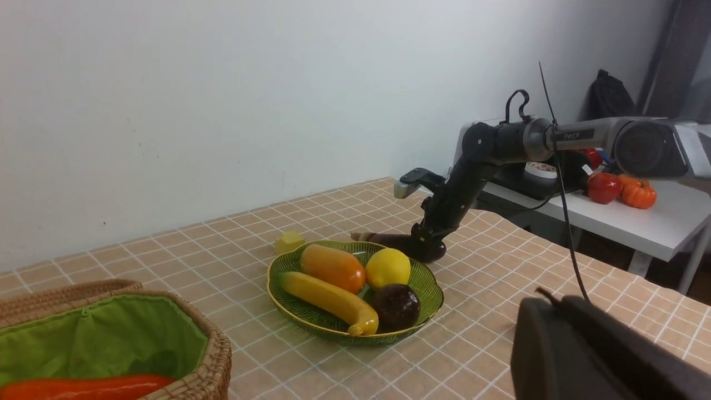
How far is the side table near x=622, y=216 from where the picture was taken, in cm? about 125 centimetres
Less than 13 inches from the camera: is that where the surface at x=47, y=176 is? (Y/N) N
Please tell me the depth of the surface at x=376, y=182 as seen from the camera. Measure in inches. about 49 inches
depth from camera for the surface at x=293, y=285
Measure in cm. about 69 centimetres
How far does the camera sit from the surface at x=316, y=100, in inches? about 39 inches
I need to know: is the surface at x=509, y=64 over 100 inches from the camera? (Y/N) N
